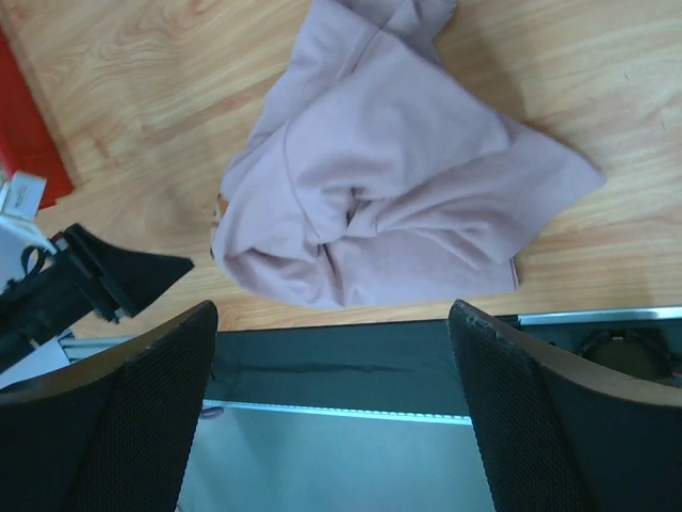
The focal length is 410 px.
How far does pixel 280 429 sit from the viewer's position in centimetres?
60.0

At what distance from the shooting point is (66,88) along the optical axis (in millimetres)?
526

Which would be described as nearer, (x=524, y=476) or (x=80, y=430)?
(x=80, y=430)

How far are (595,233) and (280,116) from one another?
0.288 m

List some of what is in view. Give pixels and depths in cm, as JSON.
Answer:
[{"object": "shirt", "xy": [394, 181], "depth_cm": 33.7}]

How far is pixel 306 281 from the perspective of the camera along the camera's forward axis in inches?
17.01

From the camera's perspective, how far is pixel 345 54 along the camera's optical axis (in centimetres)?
33.4

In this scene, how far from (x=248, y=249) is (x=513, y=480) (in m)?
0.362

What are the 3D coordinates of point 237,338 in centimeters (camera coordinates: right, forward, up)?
(-13.6, 56.7, -11.6)

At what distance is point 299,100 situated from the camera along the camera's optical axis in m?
0.371

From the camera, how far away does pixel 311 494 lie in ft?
2.066

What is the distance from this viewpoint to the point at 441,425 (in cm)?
46.5

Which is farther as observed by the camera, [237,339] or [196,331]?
[237,339]

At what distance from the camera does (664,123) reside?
10.99 inches

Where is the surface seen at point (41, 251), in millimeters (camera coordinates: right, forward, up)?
(-269, 371, 3)

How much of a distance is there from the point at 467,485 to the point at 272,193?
0.404m

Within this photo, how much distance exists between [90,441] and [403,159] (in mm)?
288

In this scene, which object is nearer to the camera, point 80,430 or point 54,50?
point 80,430
